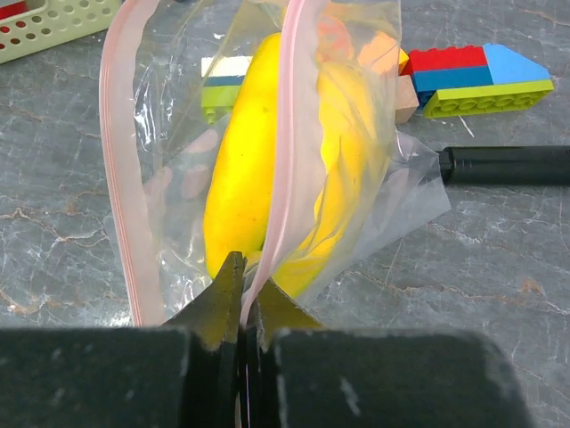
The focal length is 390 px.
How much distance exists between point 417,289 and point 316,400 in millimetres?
310

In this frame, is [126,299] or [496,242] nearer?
[126,299]

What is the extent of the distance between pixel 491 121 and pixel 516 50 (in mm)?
83

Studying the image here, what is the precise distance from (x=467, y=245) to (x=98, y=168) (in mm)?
322

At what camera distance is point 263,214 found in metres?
0.17

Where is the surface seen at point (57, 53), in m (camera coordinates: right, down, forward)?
(-0.224, -0.157, 0.357)

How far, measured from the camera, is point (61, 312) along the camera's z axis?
29.5 cm

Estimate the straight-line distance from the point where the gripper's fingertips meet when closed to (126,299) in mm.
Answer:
196

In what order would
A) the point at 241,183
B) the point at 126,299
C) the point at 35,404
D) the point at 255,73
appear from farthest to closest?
the point at 126,299 → the point at 255,73 → the point at 241,183 → the point at 35,404

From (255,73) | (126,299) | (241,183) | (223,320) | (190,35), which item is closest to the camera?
(223,320)

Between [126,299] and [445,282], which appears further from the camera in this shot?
[445,282]

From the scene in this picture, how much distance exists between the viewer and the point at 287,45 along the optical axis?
10.1 centimetres

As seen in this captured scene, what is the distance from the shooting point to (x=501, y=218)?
1.115 ft

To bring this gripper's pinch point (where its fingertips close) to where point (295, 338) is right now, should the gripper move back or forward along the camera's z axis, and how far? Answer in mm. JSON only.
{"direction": "back", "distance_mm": 114}

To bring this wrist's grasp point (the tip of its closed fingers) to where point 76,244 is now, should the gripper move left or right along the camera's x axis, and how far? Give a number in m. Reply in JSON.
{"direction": "left", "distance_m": 0.161}

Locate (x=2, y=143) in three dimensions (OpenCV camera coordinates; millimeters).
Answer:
(-261, -65, 330)

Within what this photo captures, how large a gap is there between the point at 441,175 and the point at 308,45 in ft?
0.84

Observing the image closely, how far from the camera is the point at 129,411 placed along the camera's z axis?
2.9 cm

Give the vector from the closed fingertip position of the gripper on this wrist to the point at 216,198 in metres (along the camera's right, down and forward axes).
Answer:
(-0.014, -0.024, 0.019)

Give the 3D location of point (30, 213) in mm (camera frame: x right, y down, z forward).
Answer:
(-222, 0, 314)

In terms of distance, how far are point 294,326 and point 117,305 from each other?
0.871 ft

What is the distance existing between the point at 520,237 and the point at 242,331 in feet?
1.08

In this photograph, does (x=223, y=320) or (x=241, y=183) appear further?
(x=241, y=183)

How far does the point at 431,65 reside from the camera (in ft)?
1.11

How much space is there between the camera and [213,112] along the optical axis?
1.094 feet

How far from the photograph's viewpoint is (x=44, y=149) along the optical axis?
0.33 m

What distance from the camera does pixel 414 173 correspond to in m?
0.34
